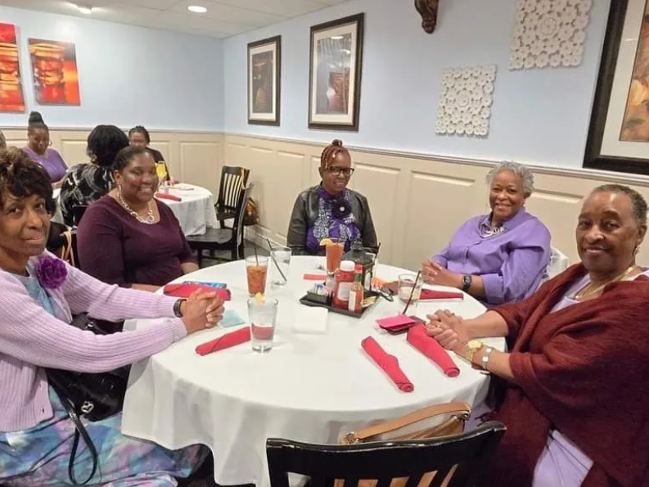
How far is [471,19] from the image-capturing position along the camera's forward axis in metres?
2.91

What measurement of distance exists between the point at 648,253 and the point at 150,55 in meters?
5.47

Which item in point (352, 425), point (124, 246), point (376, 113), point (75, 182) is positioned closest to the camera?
point (352, 425)

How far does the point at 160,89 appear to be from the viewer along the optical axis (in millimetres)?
5627

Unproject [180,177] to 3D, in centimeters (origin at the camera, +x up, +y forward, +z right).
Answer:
(88, 594, -192)

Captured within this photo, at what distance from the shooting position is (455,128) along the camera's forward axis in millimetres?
3101

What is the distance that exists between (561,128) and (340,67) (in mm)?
2087

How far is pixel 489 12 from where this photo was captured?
2.80 meters

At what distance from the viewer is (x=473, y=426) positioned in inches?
54.5

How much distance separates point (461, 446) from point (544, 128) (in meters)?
2.33

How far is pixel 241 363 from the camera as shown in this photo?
47.8 inches

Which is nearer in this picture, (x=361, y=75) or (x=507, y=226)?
(x=507, y=226)

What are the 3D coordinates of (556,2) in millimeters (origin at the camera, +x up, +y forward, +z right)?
(1331, 2460, 1281)

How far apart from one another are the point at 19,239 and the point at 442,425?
46.7 inches

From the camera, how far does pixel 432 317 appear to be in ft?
4.98

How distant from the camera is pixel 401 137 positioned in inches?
139

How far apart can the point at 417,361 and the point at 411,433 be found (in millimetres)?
289

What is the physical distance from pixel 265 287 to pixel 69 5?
4322mm

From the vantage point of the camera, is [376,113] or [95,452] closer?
[95,452]

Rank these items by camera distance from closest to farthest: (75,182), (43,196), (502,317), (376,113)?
1. (43,196)
2. (502,317)
3. (75,182)
4. (376,113)

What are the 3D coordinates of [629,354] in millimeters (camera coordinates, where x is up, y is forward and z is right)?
(-273, 1093, 747)

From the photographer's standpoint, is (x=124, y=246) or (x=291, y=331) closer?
(x=291, y=331)

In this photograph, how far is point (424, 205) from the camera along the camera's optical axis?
11.1 ft
